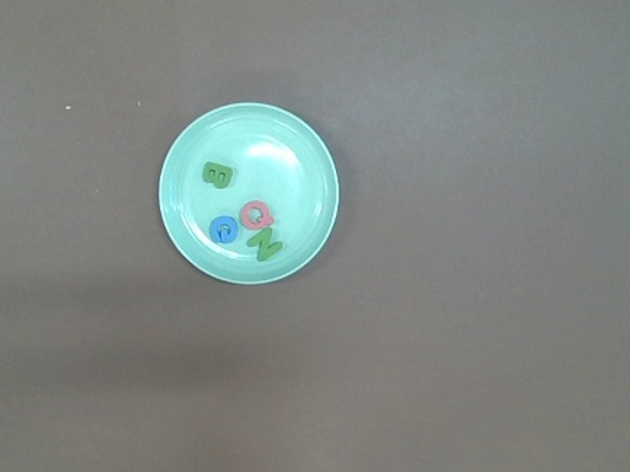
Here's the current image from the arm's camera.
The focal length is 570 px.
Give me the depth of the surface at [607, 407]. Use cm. around 69.0 cm
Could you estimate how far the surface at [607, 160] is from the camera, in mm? around 660 mm
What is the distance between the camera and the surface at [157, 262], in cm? around 64.8 cm
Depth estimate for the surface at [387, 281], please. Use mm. around 663 mm
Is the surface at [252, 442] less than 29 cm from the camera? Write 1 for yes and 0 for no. 0
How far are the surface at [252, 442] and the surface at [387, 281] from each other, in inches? around 10.2 in
